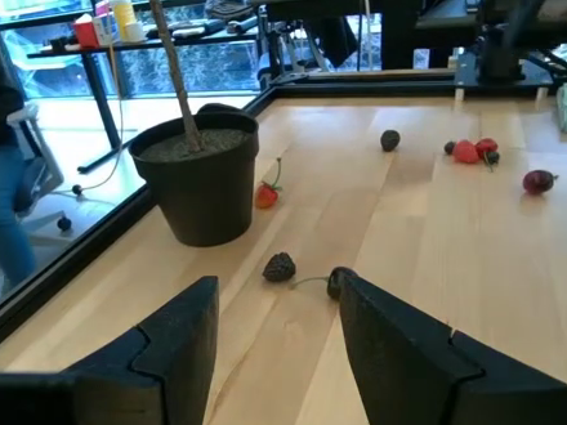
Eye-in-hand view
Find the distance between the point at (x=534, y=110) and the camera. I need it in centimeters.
59.4 cm
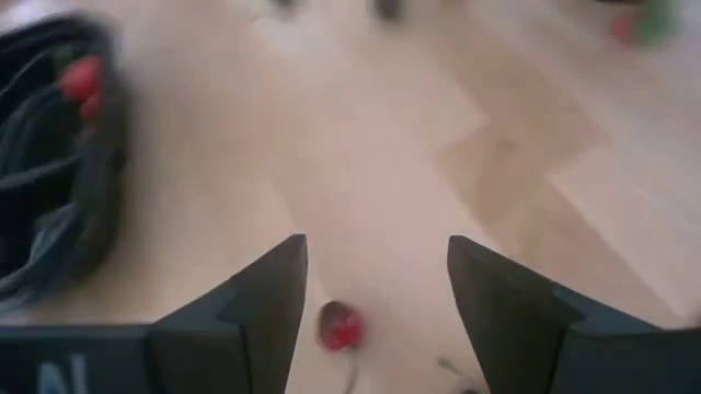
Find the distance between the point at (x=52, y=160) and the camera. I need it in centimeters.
29.4 cm
